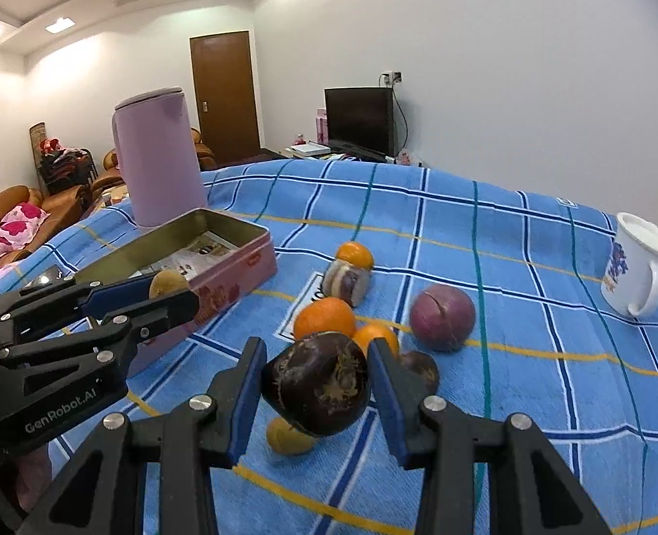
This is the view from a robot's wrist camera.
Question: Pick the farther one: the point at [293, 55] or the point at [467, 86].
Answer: The point at [293, 55]

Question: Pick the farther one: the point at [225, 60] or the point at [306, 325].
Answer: The point at [225, 60]

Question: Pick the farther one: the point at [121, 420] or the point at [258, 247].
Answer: The point at [258, 247]

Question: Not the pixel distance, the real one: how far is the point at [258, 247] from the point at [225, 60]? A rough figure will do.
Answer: 4484 mm

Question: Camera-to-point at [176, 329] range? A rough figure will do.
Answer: 228 mm

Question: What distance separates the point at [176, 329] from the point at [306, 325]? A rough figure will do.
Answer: 117 mm

